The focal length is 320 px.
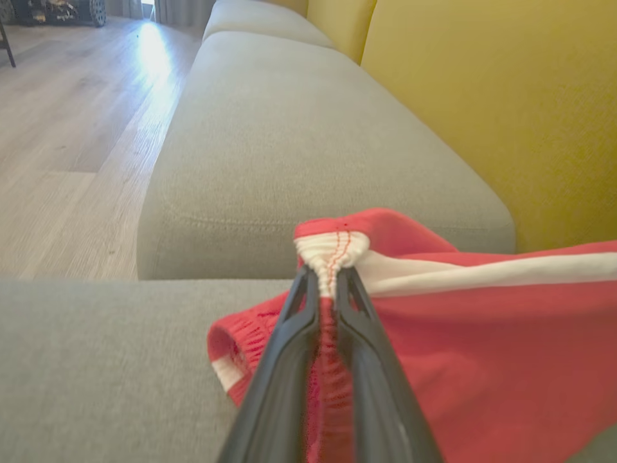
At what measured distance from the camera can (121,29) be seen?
243.0 centimetres

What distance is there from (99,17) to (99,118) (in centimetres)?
175.6

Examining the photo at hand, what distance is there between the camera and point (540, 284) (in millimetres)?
127

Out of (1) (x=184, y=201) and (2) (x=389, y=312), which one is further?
(1) (x=184, y=201)

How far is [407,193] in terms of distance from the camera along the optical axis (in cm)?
44.6

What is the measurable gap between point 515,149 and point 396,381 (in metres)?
0.62

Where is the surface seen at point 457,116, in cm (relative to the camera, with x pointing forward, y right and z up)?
(69.1, 33.4, 25.7)

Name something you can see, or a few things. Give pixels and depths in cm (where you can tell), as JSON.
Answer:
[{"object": "floor", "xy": [11, 160], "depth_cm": 94.0}, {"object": "yellow backrest", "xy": [557, 116], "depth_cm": 46.8}, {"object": "red garment", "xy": [493, 348]}, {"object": "ribbed white band", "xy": [526, 273]}]

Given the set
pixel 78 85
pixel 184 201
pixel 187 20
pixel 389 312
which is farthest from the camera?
pixel 187 20

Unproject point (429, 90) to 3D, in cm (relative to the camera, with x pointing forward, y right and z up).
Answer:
(80.5, 31.2, 36.3)

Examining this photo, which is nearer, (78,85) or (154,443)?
(154,443)

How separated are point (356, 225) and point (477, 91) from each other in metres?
0.69

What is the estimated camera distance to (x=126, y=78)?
64.21 inches

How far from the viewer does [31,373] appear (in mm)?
172

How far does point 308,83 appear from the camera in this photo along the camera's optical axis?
732 millimetres

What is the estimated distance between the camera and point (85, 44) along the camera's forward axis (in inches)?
77.59

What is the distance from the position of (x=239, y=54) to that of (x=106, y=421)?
0.91 meters

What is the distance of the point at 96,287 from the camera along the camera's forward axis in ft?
0.79
